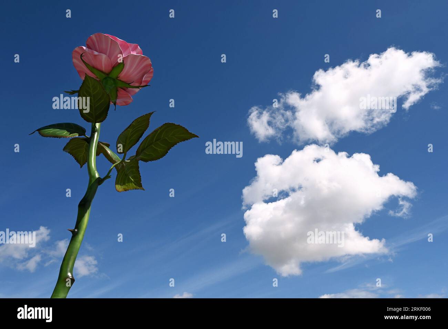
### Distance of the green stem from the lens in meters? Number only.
4.47

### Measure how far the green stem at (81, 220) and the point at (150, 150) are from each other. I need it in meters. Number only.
1.32

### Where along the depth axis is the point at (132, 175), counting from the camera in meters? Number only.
5.06

